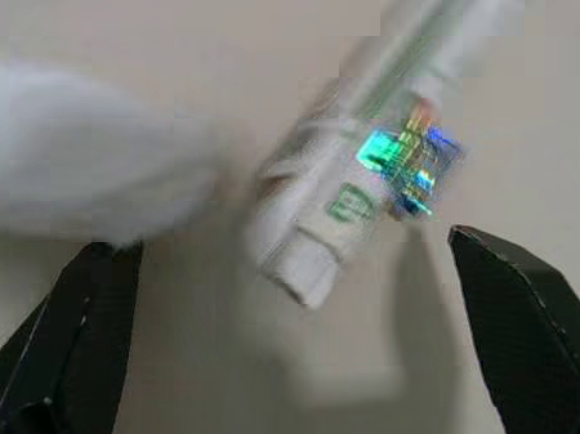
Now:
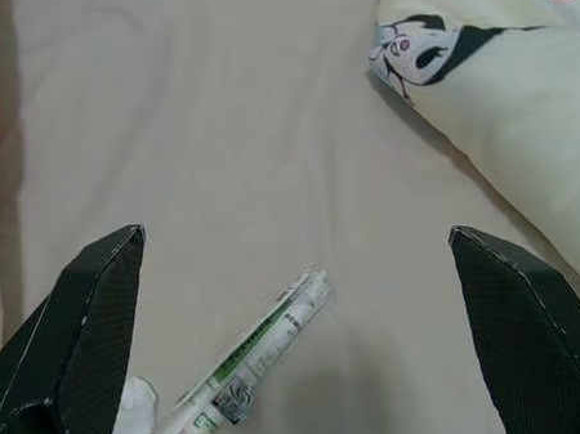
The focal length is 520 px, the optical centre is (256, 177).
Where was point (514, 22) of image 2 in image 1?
out of view
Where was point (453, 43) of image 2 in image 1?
out of view
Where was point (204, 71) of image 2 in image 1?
out of view
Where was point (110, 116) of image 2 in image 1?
out of view
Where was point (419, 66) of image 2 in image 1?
out of view
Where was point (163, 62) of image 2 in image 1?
out of view
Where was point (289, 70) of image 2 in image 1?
out of view
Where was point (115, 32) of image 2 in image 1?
out of view
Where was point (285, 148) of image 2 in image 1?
out of view
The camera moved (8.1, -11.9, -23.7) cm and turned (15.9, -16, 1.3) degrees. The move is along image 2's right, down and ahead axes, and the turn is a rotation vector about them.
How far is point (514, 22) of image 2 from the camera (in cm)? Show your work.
Same point in image 1: out of view, so can't triangulate
Depth by eye ≈ 46.1 cm
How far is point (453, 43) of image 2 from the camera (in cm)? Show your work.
Same point in image 1: out of view, so can't triangulate
Depth by eye ≈ 38.8 cm
